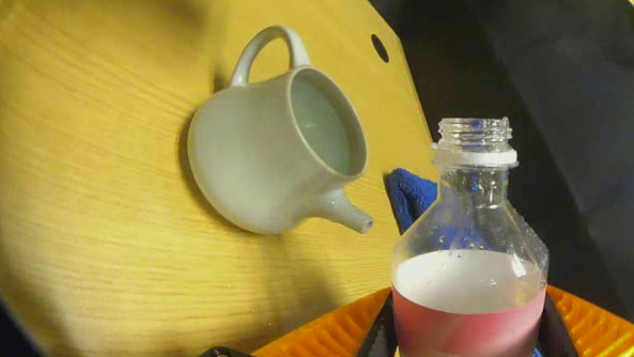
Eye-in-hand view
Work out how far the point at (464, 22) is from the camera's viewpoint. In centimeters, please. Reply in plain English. It's roughly 50.5 cm from the lens.
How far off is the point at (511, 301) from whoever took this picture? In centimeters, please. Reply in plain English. Close to 8.9 cm.
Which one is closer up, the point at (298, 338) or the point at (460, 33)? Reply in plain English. Should be the point at (298, 338).
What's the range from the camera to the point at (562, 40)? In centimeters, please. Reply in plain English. The depth is 37.8 cm.
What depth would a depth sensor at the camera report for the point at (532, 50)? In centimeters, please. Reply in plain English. 41.1 cm or so.
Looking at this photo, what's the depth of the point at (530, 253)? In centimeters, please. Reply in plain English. It's 9.5 cm away.
